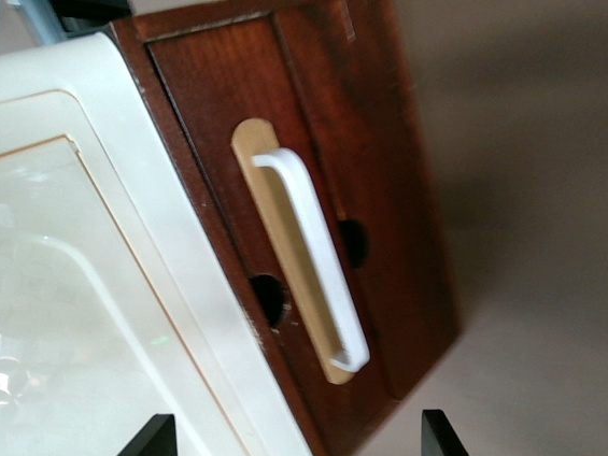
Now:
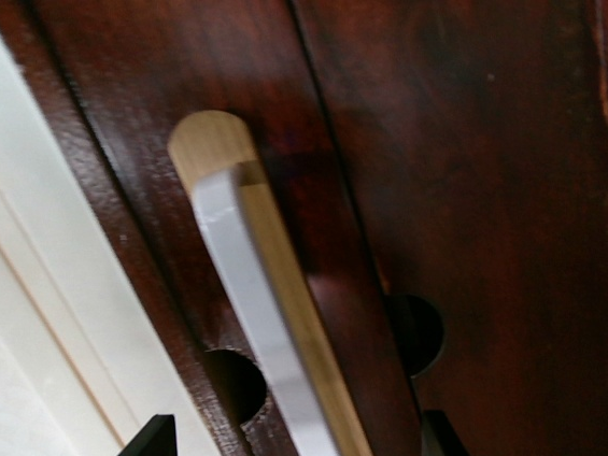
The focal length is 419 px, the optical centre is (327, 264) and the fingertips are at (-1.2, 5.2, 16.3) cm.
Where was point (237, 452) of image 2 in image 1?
[270, 348]
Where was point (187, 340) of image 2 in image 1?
[240, 271]
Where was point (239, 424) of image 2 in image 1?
[270, 328]
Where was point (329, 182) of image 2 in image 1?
[310, 158]
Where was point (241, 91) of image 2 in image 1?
[266, 108]
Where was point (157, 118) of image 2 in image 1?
[223, 123]
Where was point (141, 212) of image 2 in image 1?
[213, 183]
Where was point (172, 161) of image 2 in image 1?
[233, 149]
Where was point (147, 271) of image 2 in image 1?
[219, 224]
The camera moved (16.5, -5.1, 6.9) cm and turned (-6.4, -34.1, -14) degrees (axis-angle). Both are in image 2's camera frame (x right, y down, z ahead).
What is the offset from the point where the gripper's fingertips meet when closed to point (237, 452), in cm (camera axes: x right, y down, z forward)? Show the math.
In image 1: (270, 348)
Lens distortion: small
With the camera's turn undone = (270, 348) rotated by (6.4, 34.1, 14) degrees = (515, 320)
Parallax in x = 515 - 237 = 278 px
Pixels from centre = 515 - 327 = 188 px
Depth = (focal length * move right - pixels from centre * move ahead) / parallax = (419 * 16.5 - 188 * 6.9) / 278 = (6913.5 - 1297.2) / 278 = 5616.3 / 278 = 20.2 cm
Right of the camera = (x - centre x) * depth / focal length = (237 - 327) * 20.2 / 419 = -4.3 cm
Down from the camera = (y - centre y) * depth / focal length = (452 - 264) * 20.2 / 419 = 9.1 cm
Offset = (right, down, depth) - fingertips = (-4.3, 9.1, 20.2) - (-1.2, 5.2, 16.3) = (-3.1, 3.9, 3.9) cm
If I closed now, would that point be between the fingertips? no
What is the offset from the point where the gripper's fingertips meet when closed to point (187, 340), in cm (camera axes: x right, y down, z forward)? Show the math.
In image 1: (240, 271)
Lens distortion: small
With the camera's turn undone = (240, 271) rotated by (6.4, 34.1, 14) degrees = (505, 232)
Parallax in x = 505 - 187 = 318 px
Pixels from centre = 505 - 327 = 178 px
Depth = (focal length * move right - pixels from centre * move ahead) / parallax = (419 * 16.5 - 178 * 6.9) / 318 = (6913.5 - 1228.2) / 318 = 5685.3 / 318 = 17.9 cm
Right of the camera = (x - centre x) * depth / focal length = (187 - 327) * 17.9 / 419 = -6.0 cm
Down from the camera = (y - centre y) * depth / focal length = (340 - 264) * 17.9 / 419 = 3.2 cm
Offset = (right, down, depth) - fingertips = (-6.0, 3.2, 17.9) - (-1.2, 5.2, 16.3) = (-4.8, -2.0, 1.6) cm
If I closed now, would that point be between the fingertips? no
